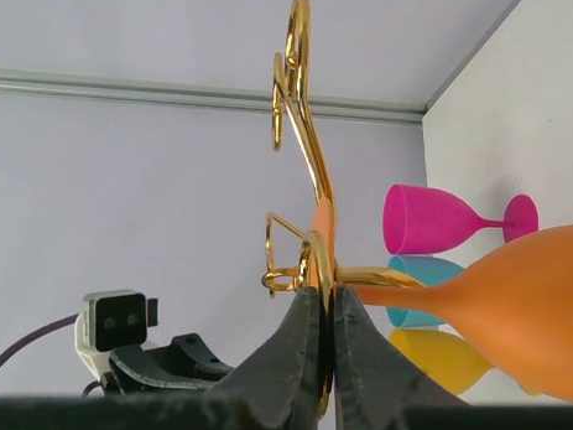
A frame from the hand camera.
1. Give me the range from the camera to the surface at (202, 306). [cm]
The camera is 86 centimetres from the surface at (202, 306).
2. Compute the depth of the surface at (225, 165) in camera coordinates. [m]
Looks like 0.93 metres.
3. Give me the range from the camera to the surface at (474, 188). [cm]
It's about 76 centimetres away.
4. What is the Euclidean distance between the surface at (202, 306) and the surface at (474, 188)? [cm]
roughly 46 centimetres
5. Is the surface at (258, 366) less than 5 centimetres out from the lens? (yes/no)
no
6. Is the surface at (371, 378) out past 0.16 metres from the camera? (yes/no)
no
